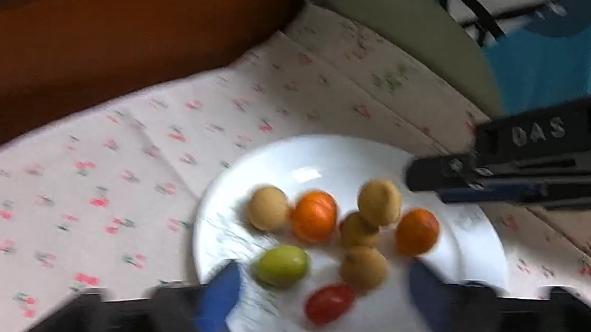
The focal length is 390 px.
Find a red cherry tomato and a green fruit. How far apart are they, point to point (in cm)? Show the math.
Red cherry tomato: pixel (329, 303), depth ~ 19.8 cm
Green fruit: pixel (282, 264), depth ~ 21.1 cm
Offset in the image plane ~ 3.1 cm
Depth offset = 21.1 - 19.8 = 1.3 cm
Total distance = sqrt(offset in the image plane**2 + depth offset**2) = sqrt(3.1**2 + 1.3**2) = 3.4 cm
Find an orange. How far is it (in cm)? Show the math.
Position in the image: (417, 231)
Edge pixels: (395, 232), (439, 232)
Size in pixels = 439 - 395 = 44 px
True size ~ 2.8 cm
Distance from the camera = focal length * true size / size in pixels = 390 * 2.8 / 44 = 24.8 cm
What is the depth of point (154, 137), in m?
0.293
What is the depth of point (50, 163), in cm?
24.7
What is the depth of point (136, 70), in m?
0.334
